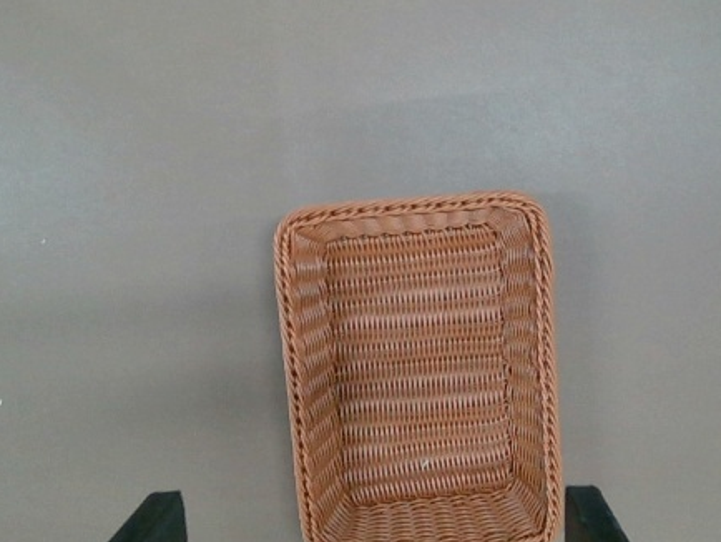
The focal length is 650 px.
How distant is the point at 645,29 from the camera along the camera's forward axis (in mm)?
574

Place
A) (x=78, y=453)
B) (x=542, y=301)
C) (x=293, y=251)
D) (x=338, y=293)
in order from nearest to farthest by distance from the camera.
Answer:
(x=542, y=301) → (x=293, y=251) → (x=338, y=293) → (x=78, y=453)

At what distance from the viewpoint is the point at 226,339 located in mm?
653

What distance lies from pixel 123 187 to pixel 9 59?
0.16 meters

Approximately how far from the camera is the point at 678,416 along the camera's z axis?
0.62 m

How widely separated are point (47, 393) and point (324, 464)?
29.4 cm

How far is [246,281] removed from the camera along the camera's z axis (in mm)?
644

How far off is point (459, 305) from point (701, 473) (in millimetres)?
302

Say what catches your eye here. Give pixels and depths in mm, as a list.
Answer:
- basket [416, 364]: 637 mm

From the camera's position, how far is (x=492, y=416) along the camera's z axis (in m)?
0.63

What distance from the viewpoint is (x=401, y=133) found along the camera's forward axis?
2.004 feet

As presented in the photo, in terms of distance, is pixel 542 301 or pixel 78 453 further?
pixel 78 453

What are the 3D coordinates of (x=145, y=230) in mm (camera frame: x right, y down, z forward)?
(-209, -40, 649)

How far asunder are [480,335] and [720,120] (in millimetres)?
306

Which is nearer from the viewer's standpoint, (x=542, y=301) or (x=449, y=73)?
(x=542, y=301)

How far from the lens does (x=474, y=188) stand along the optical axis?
2.002 ft

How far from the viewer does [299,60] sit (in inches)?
24.09

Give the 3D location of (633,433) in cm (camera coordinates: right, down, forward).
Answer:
(27.4, 16.3, 62.3)
